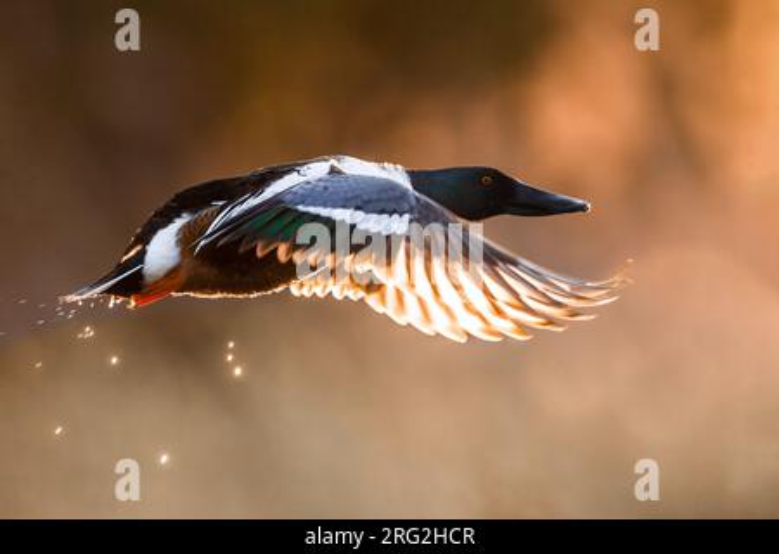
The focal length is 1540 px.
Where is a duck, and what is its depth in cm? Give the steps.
Position in the image: (369, 258)
Opposite edges: (68, 295), (624, 279)
Apparent size = √((624 - 68)² + (295 - 279)²) = 556 px
True size ≈ 49.0 cm
Distance from the camera = focal length · true size / apparent size = 1540 · 49.0 / 556 = 135.7 cm
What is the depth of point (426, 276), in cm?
133.2
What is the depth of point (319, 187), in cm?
138.0
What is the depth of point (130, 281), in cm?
147.0
